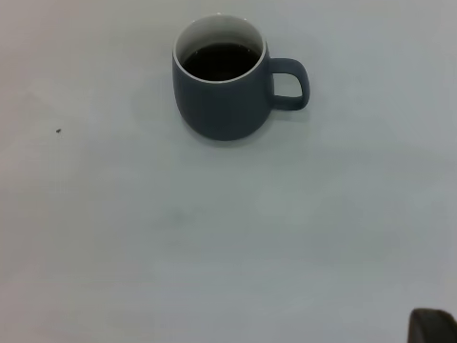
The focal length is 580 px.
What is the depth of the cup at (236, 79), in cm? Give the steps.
Actual size: about 11.5 cm
Edge pixels: (205, 17), (260, 125)
Size in the image = sqrt((260 - 205)^2 + (125 - 17)^2) = 121 px
Distance = focal length * actual size / size in the image = 580 * 11.5 / 121 = 55.1 cm
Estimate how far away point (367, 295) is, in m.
0.505
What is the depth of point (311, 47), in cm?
64.5
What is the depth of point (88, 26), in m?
0.650
